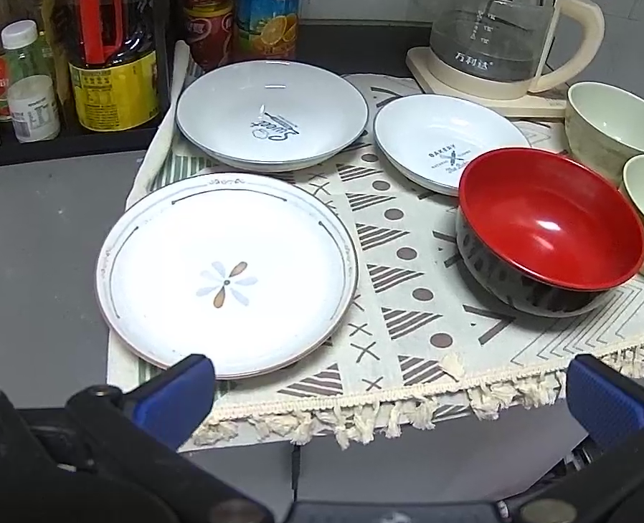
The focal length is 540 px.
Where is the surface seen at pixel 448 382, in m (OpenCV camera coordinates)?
(0.094, 0.093, 0.392)

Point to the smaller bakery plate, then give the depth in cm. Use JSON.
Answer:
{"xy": [441, 141], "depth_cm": 58.3}

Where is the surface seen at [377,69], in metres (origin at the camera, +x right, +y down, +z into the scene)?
(0.072, -0.261, 0.691)

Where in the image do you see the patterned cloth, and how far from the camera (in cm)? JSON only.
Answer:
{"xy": [398, 327], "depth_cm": 41.7}

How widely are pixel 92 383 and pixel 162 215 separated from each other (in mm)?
159

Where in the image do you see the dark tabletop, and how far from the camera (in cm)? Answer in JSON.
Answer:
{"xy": [18, 270], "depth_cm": 42.9}

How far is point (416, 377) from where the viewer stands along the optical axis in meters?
0.390

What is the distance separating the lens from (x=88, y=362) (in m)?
0.379

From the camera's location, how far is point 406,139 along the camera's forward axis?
0.573 metres

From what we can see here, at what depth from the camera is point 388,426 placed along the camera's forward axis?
38.4 centimetres

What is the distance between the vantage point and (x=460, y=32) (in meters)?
0.583

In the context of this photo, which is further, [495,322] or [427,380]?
[495,322]

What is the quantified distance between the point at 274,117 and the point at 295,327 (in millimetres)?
291

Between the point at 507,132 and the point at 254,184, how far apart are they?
11.79 inches

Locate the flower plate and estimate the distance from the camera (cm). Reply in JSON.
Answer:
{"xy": [227, 275], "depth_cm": 43.3}

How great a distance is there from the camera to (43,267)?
0.434 meters

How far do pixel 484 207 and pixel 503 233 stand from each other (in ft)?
0.102

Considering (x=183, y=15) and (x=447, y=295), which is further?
(x=183, y=15)

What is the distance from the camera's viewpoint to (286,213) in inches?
18.28

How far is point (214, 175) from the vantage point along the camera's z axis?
47.2 cm

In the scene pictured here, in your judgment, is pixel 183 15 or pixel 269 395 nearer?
pixel 269 395
